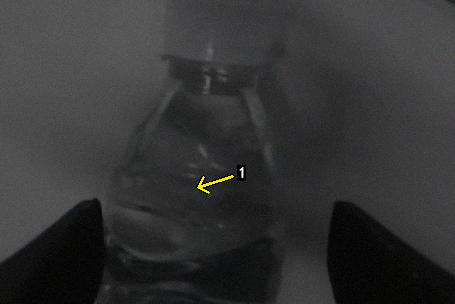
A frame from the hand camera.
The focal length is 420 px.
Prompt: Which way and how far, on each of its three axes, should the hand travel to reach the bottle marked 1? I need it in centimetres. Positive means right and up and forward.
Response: (-0.5, 0.5, 2.2)

